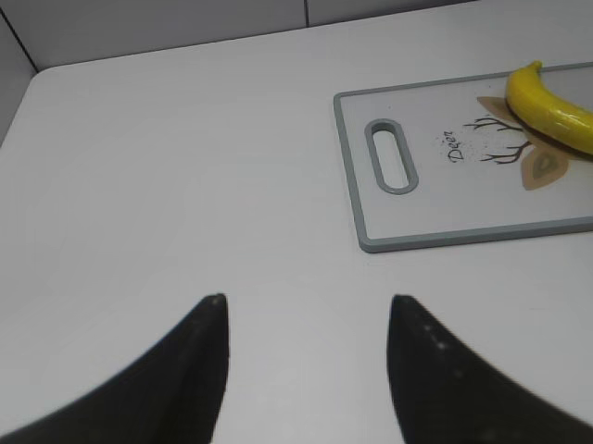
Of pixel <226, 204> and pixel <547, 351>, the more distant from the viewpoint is pixel <226, 204>.
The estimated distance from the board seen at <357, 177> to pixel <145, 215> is 21.4 centimeters.
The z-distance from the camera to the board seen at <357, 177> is 45.0 centimeters.
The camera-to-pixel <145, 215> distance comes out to 45.3 centimeters.
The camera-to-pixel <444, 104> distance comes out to 50.7 centimeters.
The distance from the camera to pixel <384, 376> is 33.2 centimeters.
